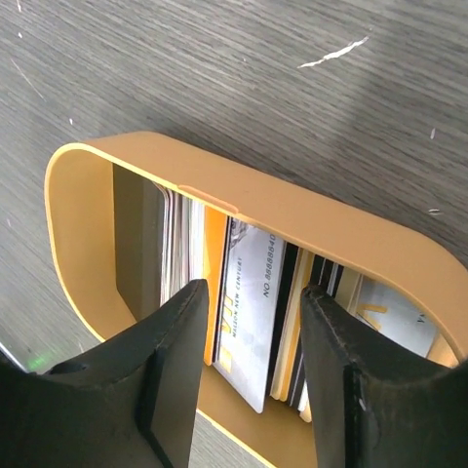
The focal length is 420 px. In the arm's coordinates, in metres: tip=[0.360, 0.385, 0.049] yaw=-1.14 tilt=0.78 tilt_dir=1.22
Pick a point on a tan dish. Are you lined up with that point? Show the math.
Tan dish: pixel (370, 244)
Where the gripper would land, going straight down: (259, 285)
Gap right in the image: about 0.041 m
Gap up in the image: about 0.025 m
Image right, in the arm's axes = (cos(yaw), sin(yaw)) = (cos(-1.14), sin(-1.14)) = (0.418, -0.909)
Image up, in the arm's axes = (-sin(yaw), cos(yaw)) = (0.909, 0.418)
Move = gap right * image right + gap up * image up = 0.041 * (0.418, -0.909) + 0.025 * (0.909, 0.418) = (0.040, -0.027) m
New position = tip + move = (0.360, 0.385) + (0.040, -0.027) = (0.400, 0.358) m
Distance to move = sqrt(0.040^2 + (-0.027)^2) = 0.048 m
Lined up (within 0.02 m)? 0.048 >= 0.02, so no
